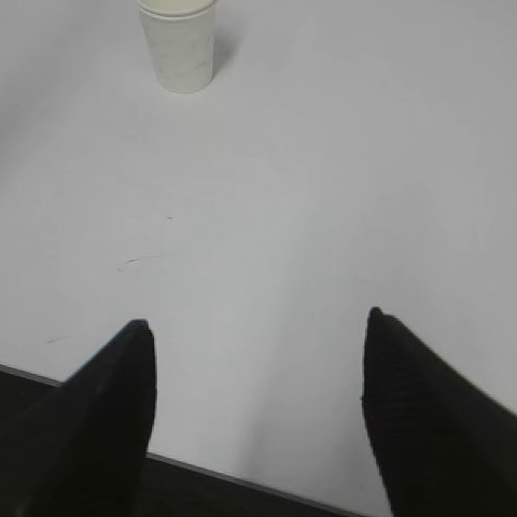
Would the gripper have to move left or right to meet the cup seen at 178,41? left
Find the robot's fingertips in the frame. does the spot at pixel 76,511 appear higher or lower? lower
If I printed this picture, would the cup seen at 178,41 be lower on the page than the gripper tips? no
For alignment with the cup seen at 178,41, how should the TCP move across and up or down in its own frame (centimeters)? left: 6.0, then up: 4.0
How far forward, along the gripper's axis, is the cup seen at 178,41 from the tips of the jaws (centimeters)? 36.9
